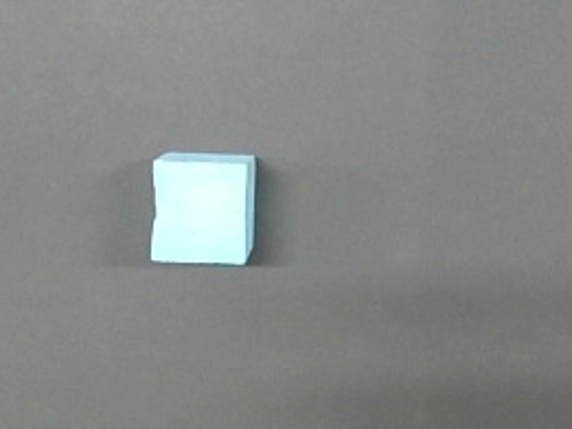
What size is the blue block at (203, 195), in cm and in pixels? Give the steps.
Actual size ≈ 6.7 cm
Edges: (202, 263), (205, 154)
Apparent size = sqrt((205 - 202)^2 + (263 - 154)^2) = 109 px
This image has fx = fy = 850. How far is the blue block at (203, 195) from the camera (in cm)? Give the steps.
Depth = focal length * actual size / apparent size = 850 * 6.7 / 109 = 52.2 cm
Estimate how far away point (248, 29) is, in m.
0.539
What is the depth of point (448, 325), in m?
0.576
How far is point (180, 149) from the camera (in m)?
0.556
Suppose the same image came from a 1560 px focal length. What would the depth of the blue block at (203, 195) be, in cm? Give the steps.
Depth = focal length * actual size / apparent size = 1560 * 6.7 / 109 = 95.9 cm
